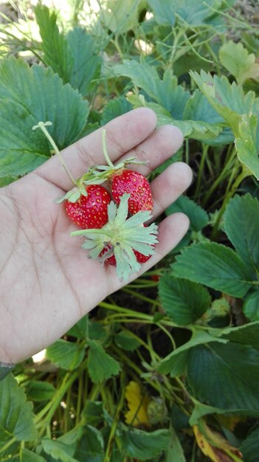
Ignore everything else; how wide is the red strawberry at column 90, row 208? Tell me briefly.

My estimate is 1.0 inches.

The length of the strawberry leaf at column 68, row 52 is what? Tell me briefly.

Roughly 3.0 inches.

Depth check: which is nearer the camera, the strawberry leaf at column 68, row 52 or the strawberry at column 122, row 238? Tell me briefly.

That would be the strawberry.

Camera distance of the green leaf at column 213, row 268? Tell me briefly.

Around 19.0 inches.

